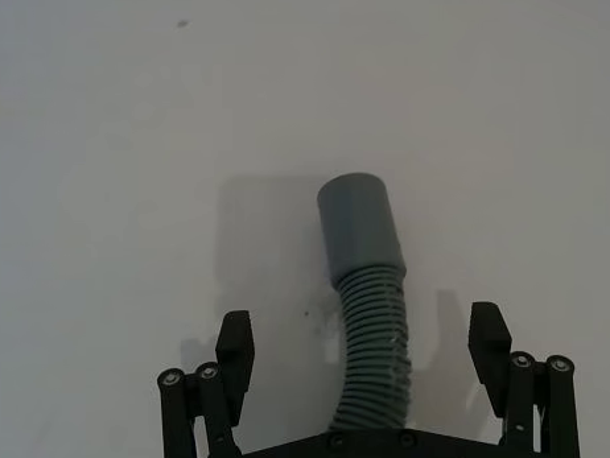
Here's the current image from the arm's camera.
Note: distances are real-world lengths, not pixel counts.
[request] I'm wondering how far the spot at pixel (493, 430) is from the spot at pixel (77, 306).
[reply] approximately 16.9 centimetres
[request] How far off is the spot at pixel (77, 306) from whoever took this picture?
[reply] approximately 21.3 centimetres
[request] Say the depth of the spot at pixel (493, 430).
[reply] approximately 19.3 centimetres
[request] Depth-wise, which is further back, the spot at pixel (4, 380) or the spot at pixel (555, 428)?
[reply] the spot at pixel (4, 380)
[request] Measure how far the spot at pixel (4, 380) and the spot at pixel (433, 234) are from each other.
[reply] approximately 17.8 centimetres
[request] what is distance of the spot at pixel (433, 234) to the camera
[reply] approximately 22.5 centimetres
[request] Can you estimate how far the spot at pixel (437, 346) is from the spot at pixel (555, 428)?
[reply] approximately 8.0 centimetres
